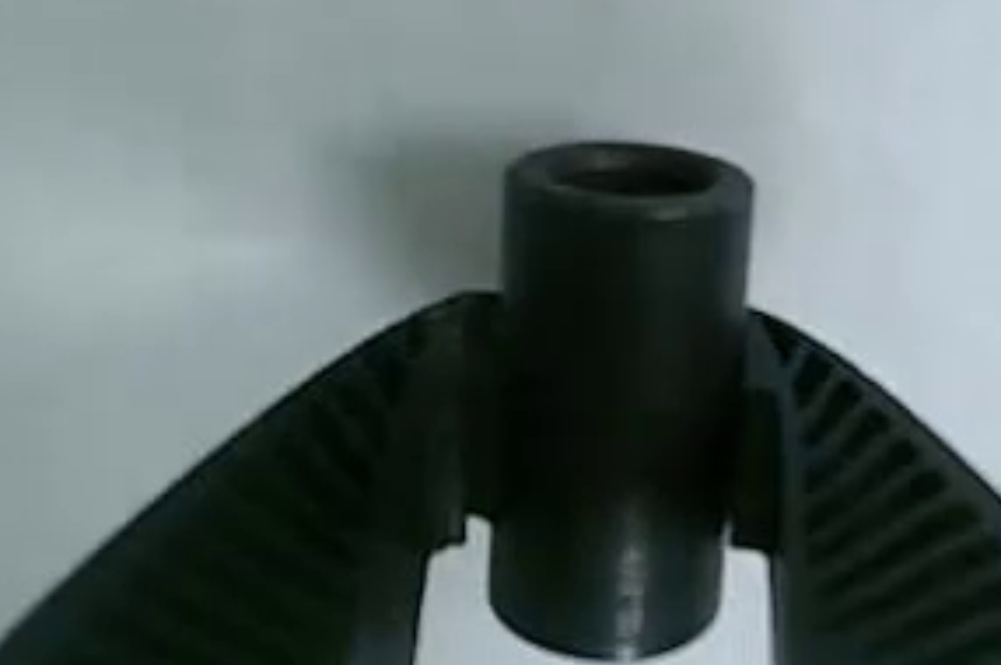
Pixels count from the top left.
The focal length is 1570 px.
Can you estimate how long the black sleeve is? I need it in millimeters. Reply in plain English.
In real life, the black sleeve is about 41 mm long.

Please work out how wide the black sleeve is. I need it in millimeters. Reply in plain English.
In reality, the black sleeve is 22 mm wide.

